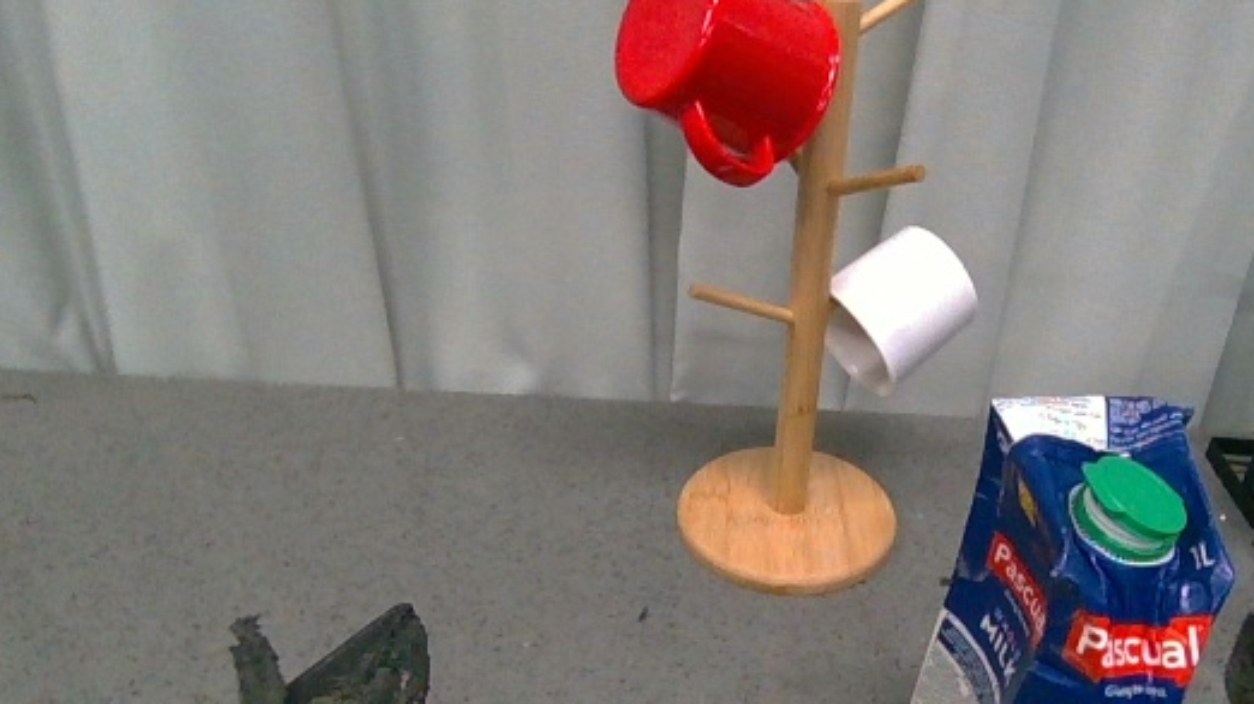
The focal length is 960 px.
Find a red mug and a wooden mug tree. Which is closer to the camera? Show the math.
Red mug: at (736, 56), depth: about 37.6 cm
Wooden mug tree: at (784, 517), depth: about 57.1 cm
Depths: 37.6 < 57.1
Closer to the camera: red mug
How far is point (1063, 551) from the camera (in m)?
0.273
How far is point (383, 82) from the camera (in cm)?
58.7
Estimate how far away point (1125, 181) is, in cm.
60.8
